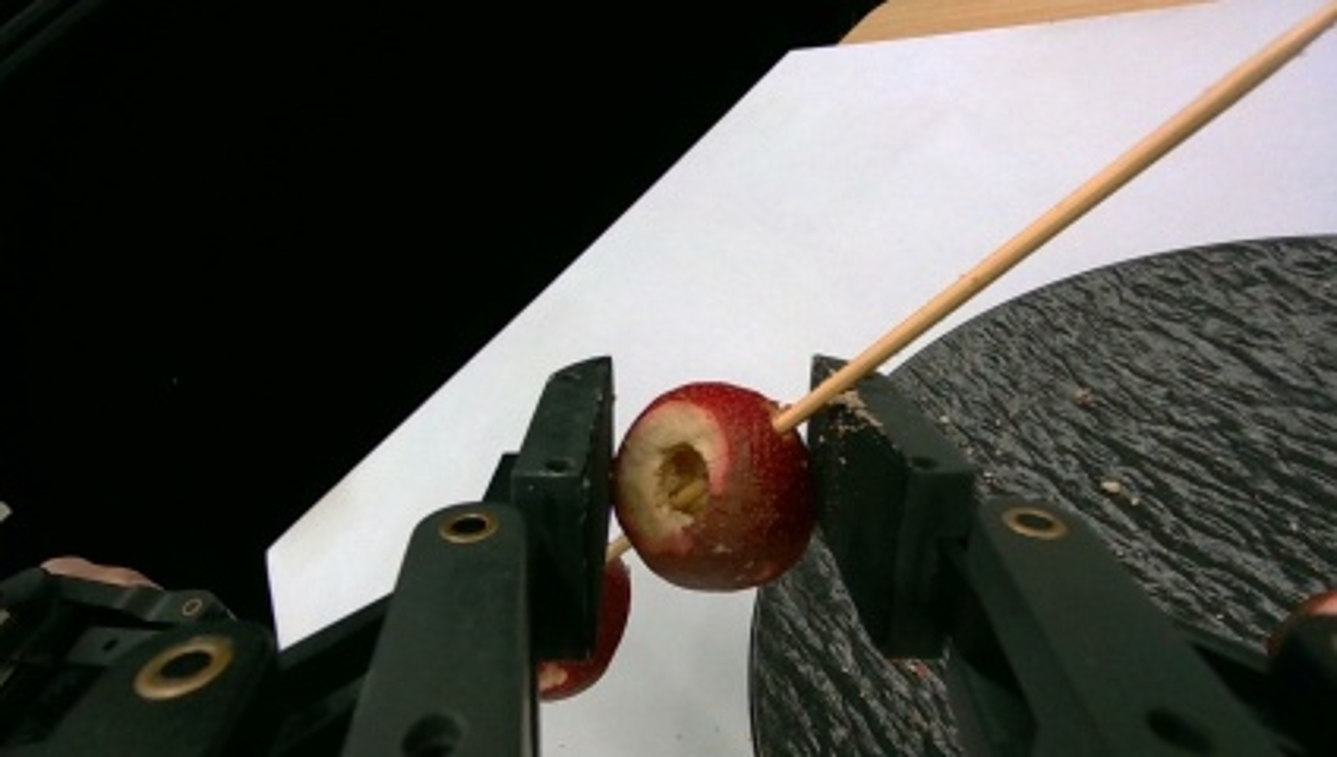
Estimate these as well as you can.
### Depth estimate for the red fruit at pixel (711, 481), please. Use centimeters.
8

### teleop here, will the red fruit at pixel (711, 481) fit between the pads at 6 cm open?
Yes

